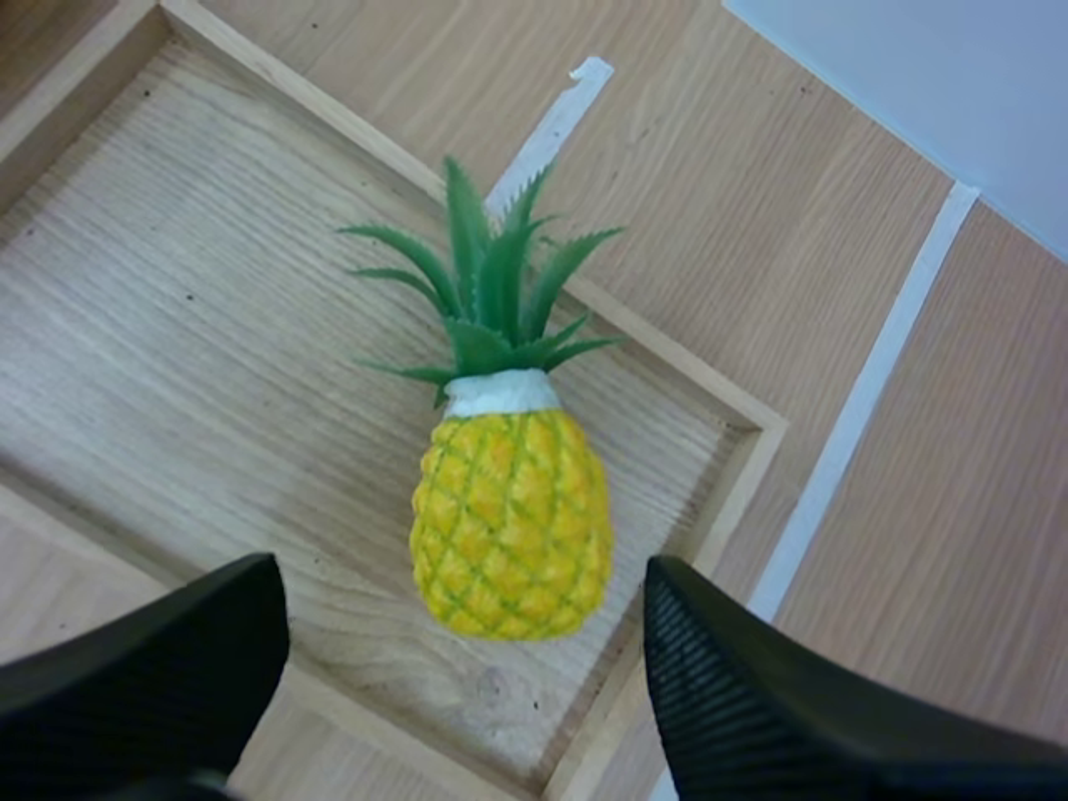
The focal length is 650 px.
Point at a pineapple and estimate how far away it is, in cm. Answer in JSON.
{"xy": [513, 526], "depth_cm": 16.3}
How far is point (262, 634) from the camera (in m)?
0.11
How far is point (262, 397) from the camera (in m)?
0.21
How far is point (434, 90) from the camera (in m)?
0.24
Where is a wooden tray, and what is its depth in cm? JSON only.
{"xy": [191, 408], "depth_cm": 20.5}
